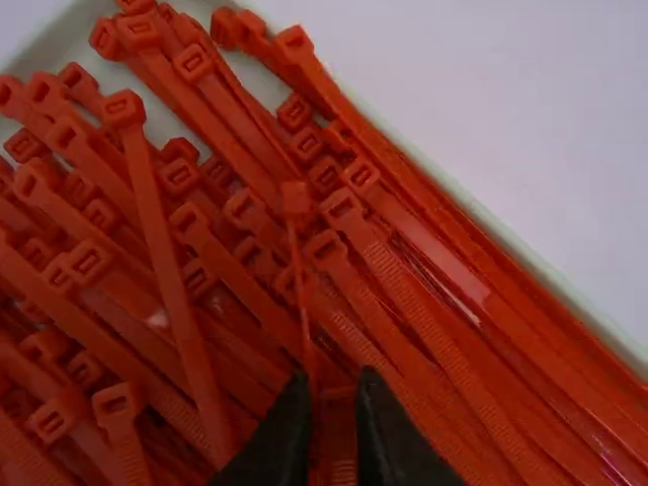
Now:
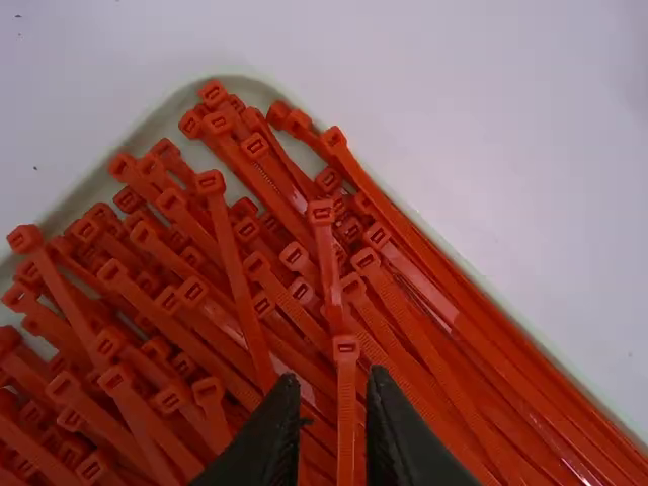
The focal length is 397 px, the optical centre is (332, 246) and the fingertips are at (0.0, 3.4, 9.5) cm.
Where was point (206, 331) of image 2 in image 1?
[115, 318]
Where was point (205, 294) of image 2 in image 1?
[106, 264]
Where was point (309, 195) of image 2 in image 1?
[270, 134]
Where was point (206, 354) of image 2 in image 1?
[118, 352]
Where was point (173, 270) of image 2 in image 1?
[72, 234]
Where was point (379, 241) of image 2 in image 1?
[363, 183]
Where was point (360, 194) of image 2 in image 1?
[336, 122]
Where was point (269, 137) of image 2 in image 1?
[212, 52]
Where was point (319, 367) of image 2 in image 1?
[277, 363]
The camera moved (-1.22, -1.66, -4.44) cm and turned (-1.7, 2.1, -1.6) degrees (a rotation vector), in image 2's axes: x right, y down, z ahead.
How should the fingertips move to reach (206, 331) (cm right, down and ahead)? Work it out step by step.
Match in image 1: (115, 318)
Lens distortion: small
Without the rotation = (115, 318) rotated by (1.7, -2.1, 1.6) degrees = (95, 301)
Parallax in x = 95 − 206 = -111 px
Pixels from centre = 95 − 332 = -237 px
Depth = (focal length × move right − pixels from centre × move ahead) / parallax = (397 × (-1.22) − (-237) × (-4.44)) / (-111) = (-484.34 − 1052.28) / (-111) = -1536.62 / (-111) = 13.8 cm
Right of the camera = (x − centre x) × depth / focal length = (206 − 332) × 13.8 / 397 = -4.4 cm
Down from the camera = (y − centre y) × depth / focal length = (331 − 246) × 13.8 / 397 = 3.0 cm
From the fingertips = (right, down, depth) − fingertips = (-4.4, 3.0, 13.8) − (0.0, 3.4, 9.5) = (-4.4, -0.4, 4.3) cm
If I closed now, would that point be between the fingertips? no
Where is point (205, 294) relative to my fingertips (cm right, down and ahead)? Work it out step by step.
Match in image 1: (106, 264)
Lens distortion: small
Without the rotation = (106, 264) rotated by (1.7, -2.1, 1.6) degrees = (86, 246)
Parallax in x = 86 − 205 = -119 px
Pixels from centre = 86 − 332 = -246 px
Depth = (focal length × move right − pixels from centre × move ahead) / parallax = (397 × (-1.22) − (-246) × (-4.44)) / (-119) = (-484.34 − 1092.24) / (-119) = -1576.58 / (-119) = 13.2 cm
Right of the camera = (x − centre x) × depth / focal length = (205 − 332) × 13.2 / 397 = -4.2 cm
Down from the camera = (y − centre y) × depth / focal length = (294 − 246) × 13.2 / 397 = 1.6 cm
From the fingertips = (right, down, depth) − fingertips = (-4.2, 1.6, 13.2) − (0.0, 3.4, 9.5) = (-4.2, -1.8, 3.7) cm
If I closed now, would that point be between the fingertips? no
